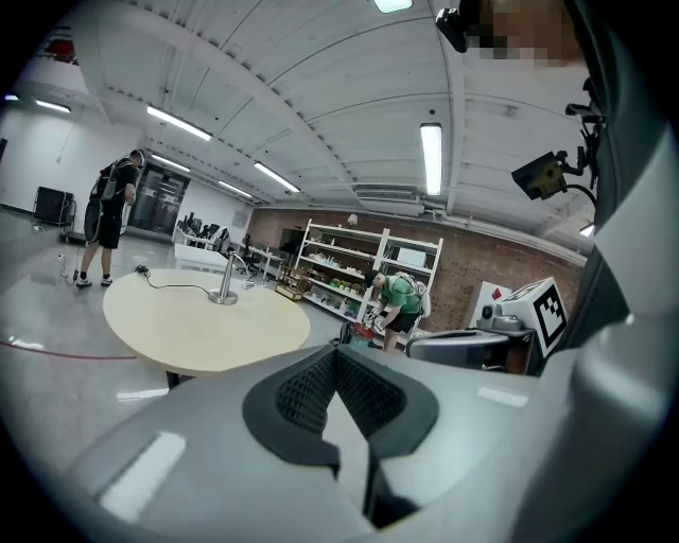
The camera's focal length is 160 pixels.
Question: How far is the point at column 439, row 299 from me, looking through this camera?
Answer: Roughly 285.3 cm.

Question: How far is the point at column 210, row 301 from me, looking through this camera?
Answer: Roughly 65.3 cm.

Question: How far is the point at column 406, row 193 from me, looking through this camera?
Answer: Roughly 266.0 cm.

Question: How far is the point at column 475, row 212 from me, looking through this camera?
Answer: Roughly 251.2 cm.

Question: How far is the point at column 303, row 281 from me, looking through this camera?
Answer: Roughly 393.9 cm.

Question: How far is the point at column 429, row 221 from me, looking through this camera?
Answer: Roughly 304.0 cm.

